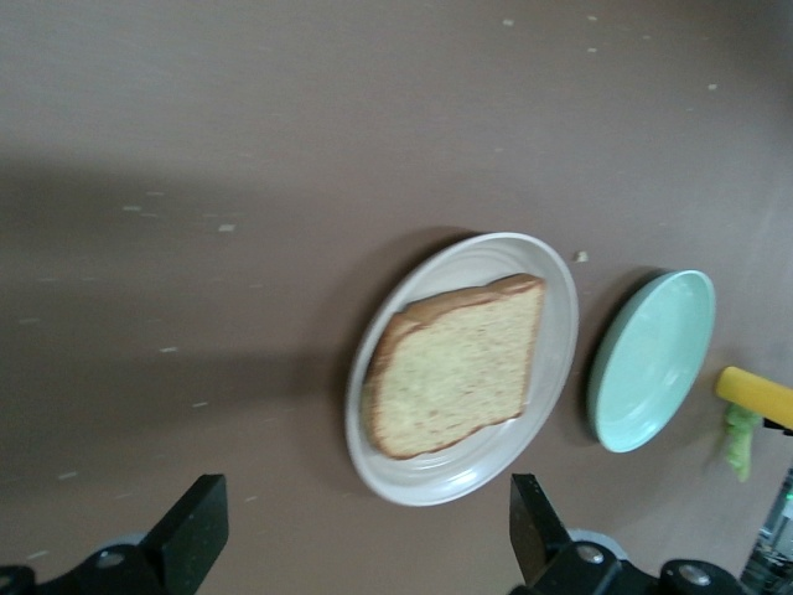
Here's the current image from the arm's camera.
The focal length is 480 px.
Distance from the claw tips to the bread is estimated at 162 millimeters.
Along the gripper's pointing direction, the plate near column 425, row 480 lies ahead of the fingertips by 185 millimeters.
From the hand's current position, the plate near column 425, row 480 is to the right.
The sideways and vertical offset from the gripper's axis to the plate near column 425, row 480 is 29 millimeters to the right and 86 millimeters down.
